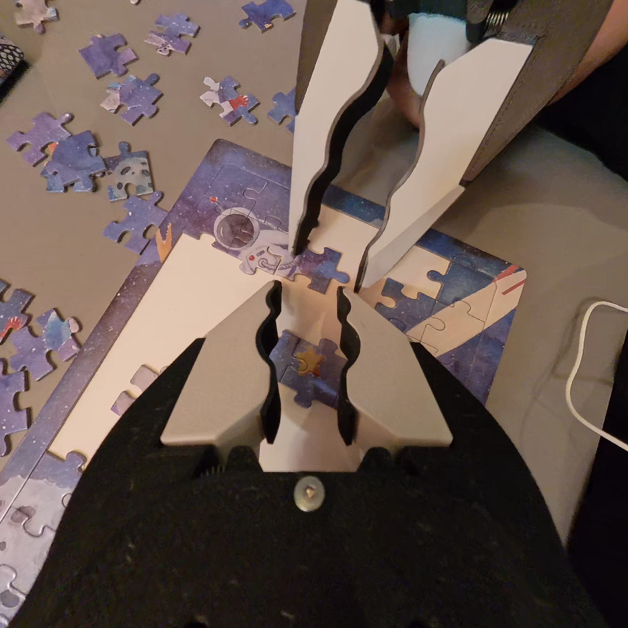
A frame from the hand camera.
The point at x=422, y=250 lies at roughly 16 cm from the camera.
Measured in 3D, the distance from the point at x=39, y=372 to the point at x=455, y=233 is 26 cm.
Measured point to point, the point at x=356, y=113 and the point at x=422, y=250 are 8 cm apart.
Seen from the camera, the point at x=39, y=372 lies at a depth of 14 cm.
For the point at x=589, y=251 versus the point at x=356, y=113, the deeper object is the point at x=589, y=251.
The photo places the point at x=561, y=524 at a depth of 14 cm.
